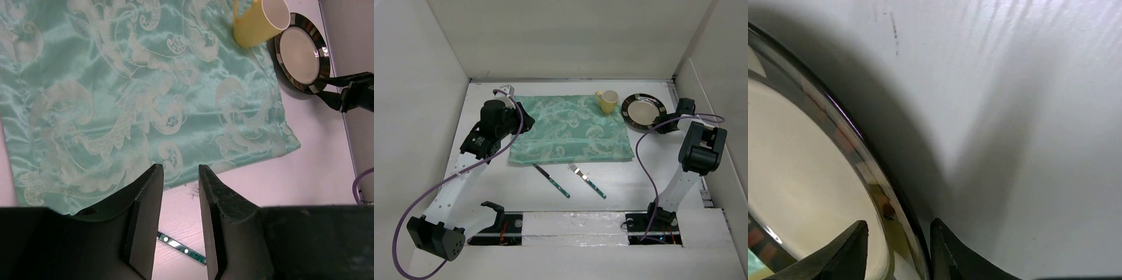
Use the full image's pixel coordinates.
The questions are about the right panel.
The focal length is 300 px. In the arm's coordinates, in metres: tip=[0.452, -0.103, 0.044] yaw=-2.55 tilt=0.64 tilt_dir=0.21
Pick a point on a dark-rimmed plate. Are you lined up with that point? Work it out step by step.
Dark-rimmed plate: pixel (778, 169)
Spot straight below the gripper: (898, 225)
Gap right in the image: about -0.095 m
Gap up in the image: about -0.001 m
Image right, in the arm's axes = (cos(yaw), sin(yaw)) = (cos(-2.55), sin(-2.55)) = (-0.830, -0.558)
Image up, in the arm's axes = (-sin(yaw), cos(yaw)) = (0.558, -0.830)
Move = gap right * image right + gap up * image up = -0.095 * (-0.830, -0.558) + (-0.001) * (0.558, -0.830) = (0.078, 0.054) m
Target = tip + move = (0.452, -0.103) + (0.078, 0.054) = (0.530, -0.049) m
Distance to move = sqrt(0.078^2 + 0.054^2) = 0.095 m
Lined up (within 0.02 m)? 0.095 >= 0.02, so no
